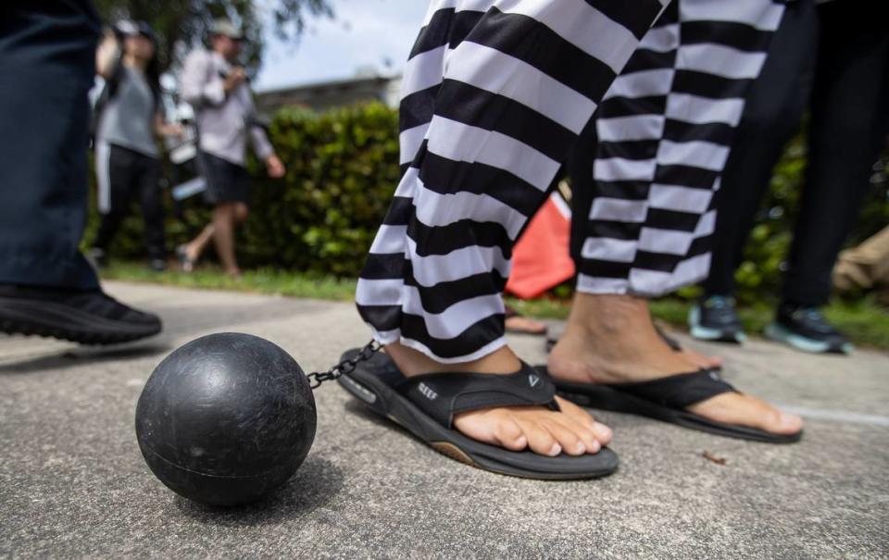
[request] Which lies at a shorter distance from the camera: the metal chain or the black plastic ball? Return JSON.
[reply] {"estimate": "black plastic ball"}
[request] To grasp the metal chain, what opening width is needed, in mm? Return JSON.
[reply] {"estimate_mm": 13}
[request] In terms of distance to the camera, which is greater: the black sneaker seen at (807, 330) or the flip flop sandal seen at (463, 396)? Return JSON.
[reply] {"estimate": "black sneaker"}
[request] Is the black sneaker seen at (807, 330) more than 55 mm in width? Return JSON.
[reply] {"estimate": true}
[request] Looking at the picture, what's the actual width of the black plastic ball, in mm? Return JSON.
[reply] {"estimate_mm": 134}
